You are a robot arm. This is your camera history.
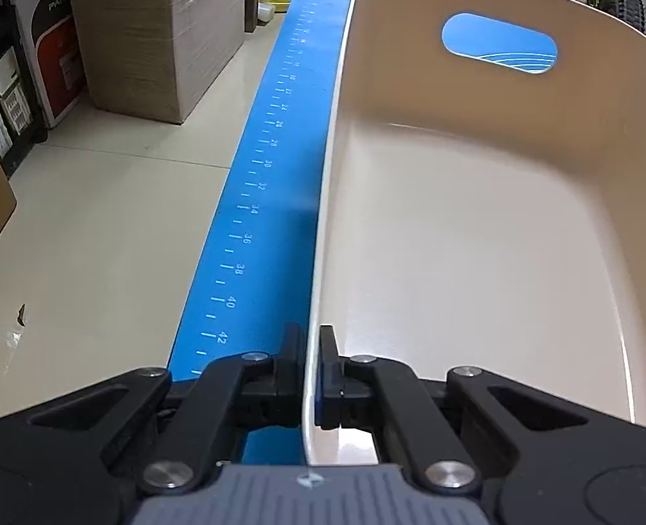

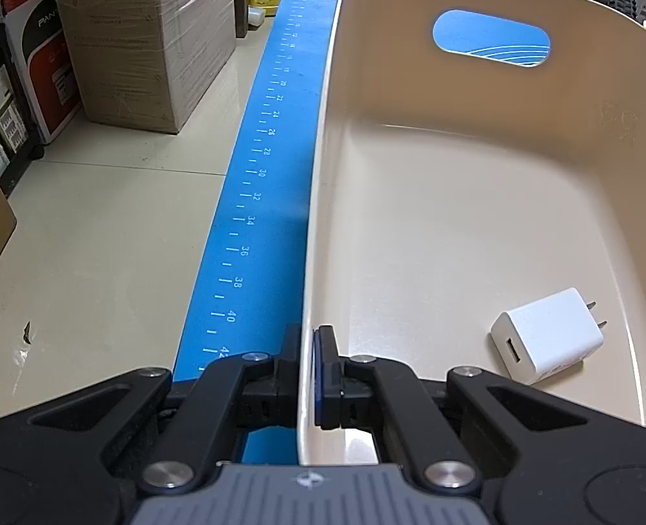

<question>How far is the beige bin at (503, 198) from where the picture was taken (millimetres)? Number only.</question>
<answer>284</answer>
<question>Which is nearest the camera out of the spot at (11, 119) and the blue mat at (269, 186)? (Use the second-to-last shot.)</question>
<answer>blue mat at (269, 186)</answer>
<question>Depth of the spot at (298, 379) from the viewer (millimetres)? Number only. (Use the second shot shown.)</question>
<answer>97</answer>
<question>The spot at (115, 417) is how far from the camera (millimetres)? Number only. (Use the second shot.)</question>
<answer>72</answer>
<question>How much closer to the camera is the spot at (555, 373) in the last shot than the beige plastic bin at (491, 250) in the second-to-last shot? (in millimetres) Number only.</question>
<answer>45</answer>
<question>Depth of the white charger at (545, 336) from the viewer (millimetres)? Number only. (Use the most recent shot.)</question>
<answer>204</answer>
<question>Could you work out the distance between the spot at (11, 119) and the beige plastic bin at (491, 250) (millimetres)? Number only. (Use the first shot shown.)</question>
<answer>934</answer>
